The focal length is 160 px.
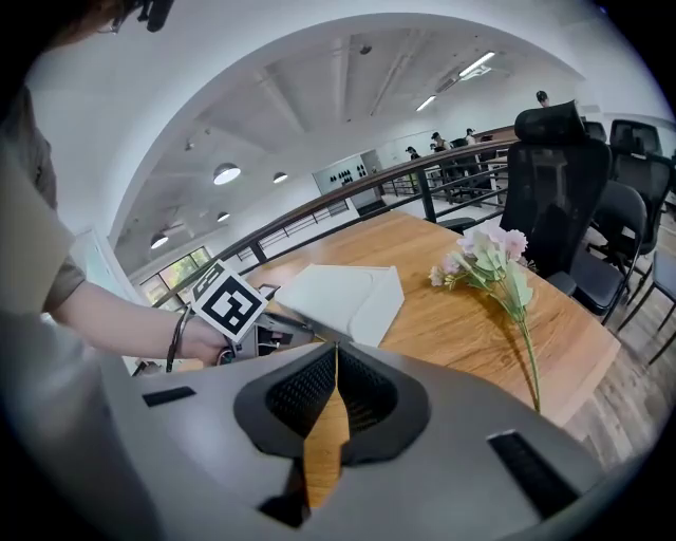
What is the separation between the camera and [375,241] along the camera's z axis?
602mm

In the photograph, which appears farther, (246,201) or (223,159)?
(246,201)

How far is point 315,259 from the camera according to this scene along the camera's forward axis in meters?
0.70

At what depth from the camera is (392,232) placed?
0.60 metres

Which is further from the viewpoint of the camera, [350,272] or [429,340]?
[350,272]

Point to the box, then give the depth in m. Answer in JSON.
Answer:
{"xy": [344, 297], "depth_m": 0.260}

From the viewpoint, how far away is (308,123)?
12.048 ft

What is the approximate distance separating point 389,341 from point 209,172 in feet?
17.18

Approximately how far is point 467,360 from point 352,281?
217 mm

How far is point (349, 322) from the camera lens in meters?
0.20

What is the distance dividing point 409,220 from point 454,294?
49.3 centimetres

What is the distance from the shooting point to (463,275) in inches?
9.43

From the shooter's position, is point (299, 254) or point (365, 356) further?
point (299, 254)

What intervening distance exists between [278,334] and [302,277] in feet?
0.62

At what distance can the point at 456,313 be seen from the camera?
21.7 centimetres

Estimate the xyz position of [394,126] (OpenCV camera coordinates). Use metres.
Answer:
(1.903, -4.873, 4.322)

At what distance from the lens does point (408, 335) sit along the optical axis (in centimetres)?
22.8

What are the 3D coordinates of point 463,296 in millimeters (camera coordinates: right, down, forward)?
(214, 51, 234)
